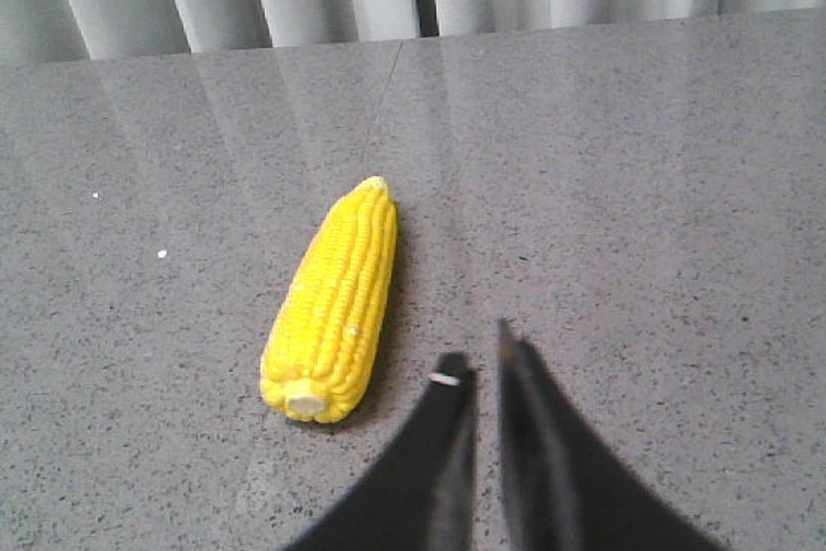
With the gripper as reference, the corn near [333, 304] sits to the left.
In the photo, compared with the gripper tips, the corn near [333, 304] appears higher.
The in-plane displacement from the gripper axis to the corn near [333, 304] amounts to 2.9 inches to the left and 3.8 inches down.
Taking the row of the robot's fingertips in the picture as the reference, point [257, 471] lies below it.
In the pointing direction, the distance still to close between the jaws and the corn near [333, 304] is 8.4 inches.
